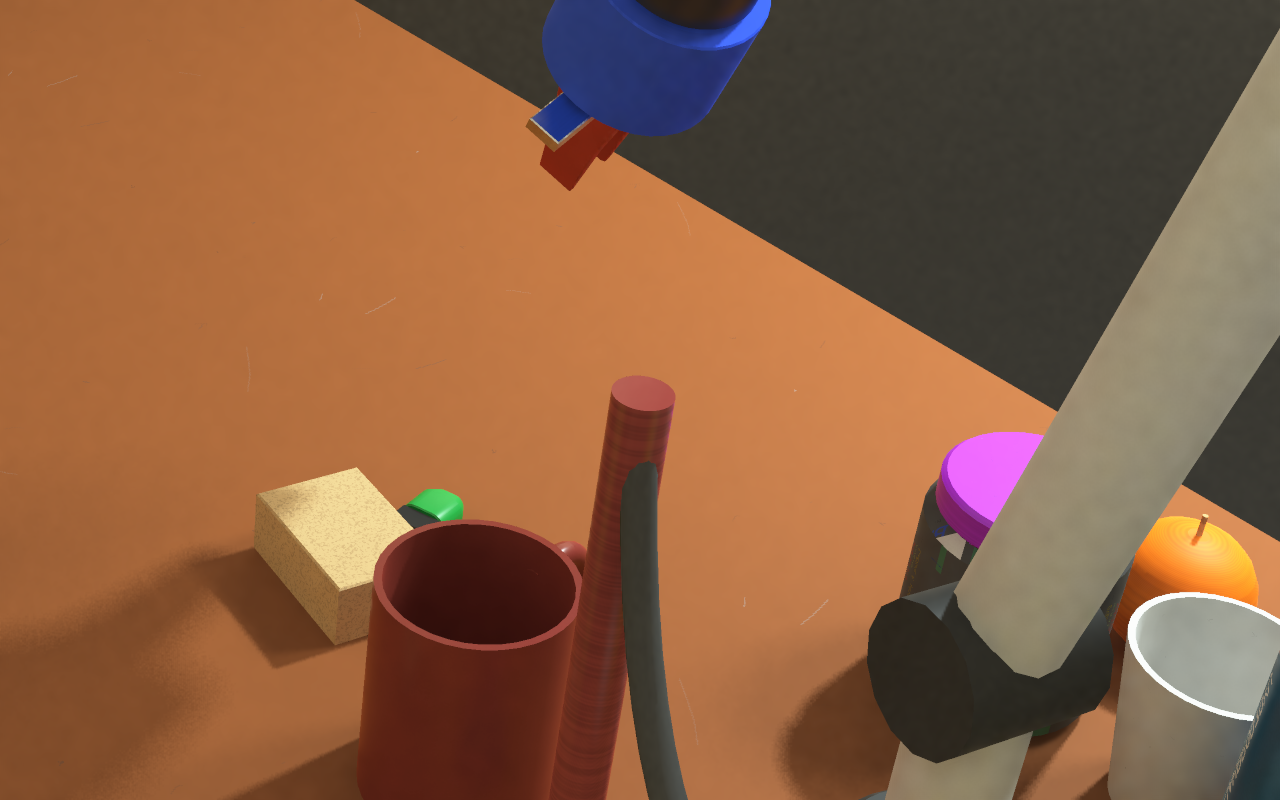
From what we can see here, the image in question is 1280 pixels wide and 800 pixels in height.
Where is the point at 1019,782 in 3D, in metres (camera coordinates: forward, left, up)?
(0.845, -0.151, -0.152)

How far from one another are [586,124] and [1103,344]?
27.0 centimetres

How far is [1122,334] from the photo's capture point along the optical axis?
1.954 ft

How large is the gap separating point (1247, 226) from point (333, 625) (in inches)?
17.12

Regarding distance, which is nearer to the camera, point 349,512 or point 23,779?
point 23,779

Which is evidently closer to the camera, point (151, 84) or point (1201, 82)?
point (151, 84)

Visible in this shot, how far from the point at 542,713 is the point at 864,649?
198 millimetres

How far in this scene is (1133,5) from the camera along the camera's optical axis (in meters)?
4.099

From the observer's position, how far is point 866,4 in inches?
154.02

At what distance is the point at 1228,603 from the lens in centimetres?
83.8

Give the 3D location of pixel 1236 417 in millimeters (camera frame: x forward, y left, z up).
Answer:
(2831, -796, -23)

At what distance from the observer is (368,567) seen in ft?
2.809

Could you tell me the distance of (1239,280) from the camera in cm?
56.1

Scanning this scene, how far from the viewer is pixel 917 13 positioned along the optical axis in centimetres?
390.9

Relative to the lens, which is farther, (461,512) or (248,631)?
(461,512)

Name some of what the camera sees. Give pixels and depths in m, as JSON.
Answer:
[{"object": "box", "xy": [328, 546], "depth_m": 0.864}]

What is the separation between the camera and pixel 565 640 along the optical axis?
744mm

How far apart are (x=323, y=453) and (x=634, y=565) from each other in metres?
0.402
